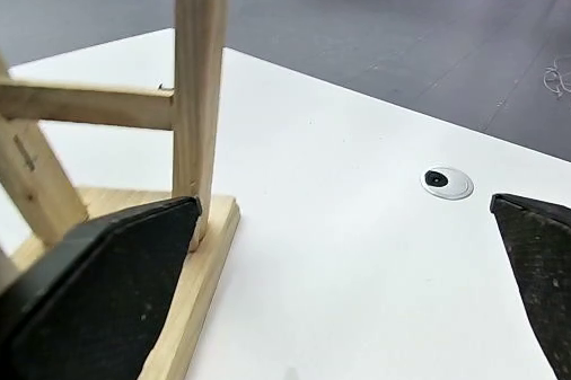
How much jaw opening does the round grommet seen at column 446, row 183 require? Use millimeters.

My estimate is 58mm.

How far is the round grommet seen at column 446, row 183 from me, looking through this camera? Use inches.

I'd say 15.3in.

